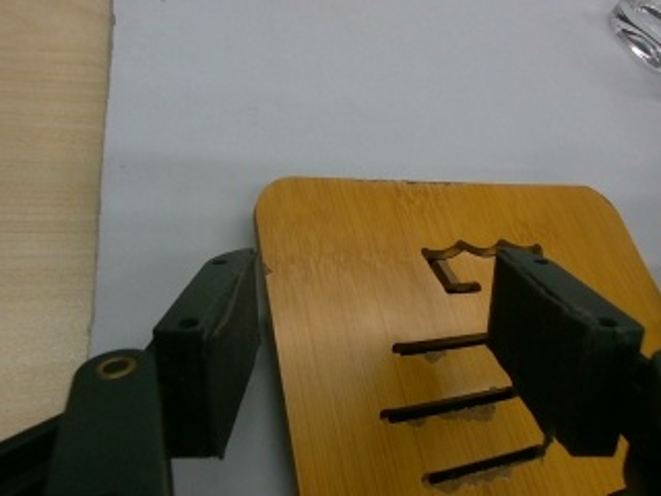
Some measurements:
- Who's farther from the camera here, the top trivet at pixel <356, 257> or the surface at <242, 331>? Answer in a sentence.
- The top trivet at pixel <356, 257> is the more distant one.
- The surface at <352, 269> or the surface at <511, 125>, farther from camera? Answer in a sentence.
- I think the surface at <511, 125>.
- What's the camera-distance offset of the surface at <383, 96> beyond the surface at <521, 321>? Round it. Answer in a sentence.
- The surface at <383, 96> is 10 cm farther back.
